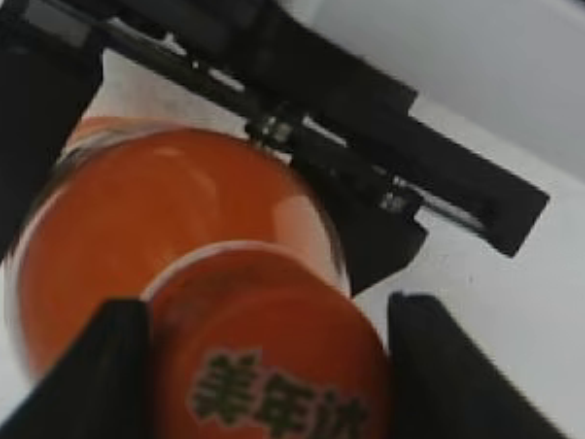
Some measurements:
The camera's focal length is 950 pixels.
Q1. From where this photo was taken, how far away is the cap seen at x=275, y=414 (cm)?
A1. 11.0 cm.

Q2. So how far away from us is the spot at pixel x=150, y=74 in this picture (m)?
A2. 0.343 m.

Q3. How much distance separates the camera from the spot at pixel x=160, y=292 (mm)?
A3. 124 mm.

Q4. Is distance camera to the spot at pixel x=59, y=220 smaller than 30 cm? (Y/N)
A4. Y.

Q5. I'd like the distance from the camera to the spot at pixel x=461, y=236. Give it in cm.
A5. 38.8 cm.

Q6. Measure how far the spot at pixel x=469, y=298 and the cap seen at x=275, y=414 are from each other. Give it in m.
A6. 0.294 m.

